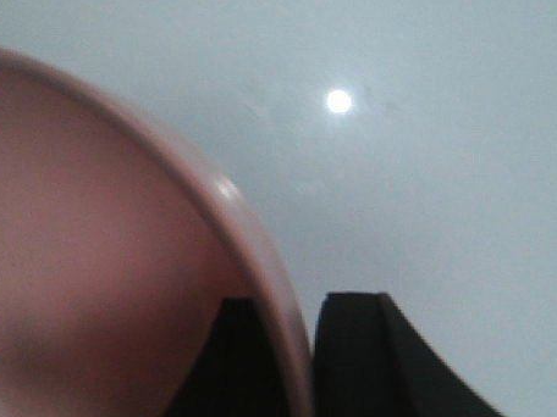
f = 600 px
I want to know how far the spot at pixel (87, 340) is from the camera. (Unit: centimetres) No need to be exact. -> 15 cm.
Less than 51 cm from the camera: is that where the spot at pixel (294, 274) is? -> Yes.
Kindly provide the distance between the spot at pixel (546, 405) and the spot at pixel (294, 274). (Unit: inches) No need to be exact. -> 6 in.
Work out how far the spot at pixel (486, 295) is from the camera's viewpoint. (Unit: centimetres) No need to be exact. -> 33 cm.
